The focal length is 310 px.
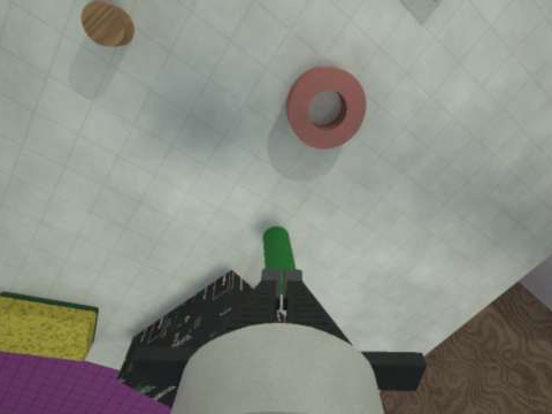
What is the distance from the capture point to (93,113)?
252mm

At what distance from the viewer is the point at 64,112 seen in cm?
25.0

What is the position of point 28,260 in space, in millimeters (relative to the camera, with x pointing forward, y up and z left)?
(312, -53, 245)

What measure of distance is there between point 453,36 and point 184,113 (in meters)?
0.229

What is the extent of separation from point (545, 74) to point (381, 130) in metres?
0.152

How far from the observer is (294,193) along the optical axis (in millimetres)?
300

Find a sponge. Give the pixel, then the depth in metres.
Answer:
(40, 327), 0.321 metres

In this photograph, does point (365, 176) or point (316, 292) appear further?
point (316, 292)

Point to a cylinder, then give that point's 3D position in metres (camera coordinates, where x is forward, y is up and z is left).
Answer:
[277,251], at (0.278, -0.040, -0.002)

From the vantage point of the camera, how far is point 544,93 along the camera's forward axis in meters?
0.272

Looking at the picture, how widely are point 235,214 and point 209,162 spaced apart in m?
0.058

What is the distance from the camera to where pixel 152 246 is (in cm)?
31.6

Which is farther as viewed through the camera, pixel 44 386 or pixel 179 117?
pixel 44 386

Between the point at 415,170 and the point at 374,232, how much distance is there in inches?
3.09

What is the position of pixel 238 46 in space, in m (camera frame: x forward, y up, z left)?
(0.236, 0.123, 0.029)

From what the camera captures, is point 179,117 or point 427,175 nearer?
point 179,117

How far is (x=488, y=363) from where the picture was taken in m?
0.507

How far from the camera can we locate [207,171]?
0.283m

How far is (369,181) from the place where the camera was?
0.300 metres
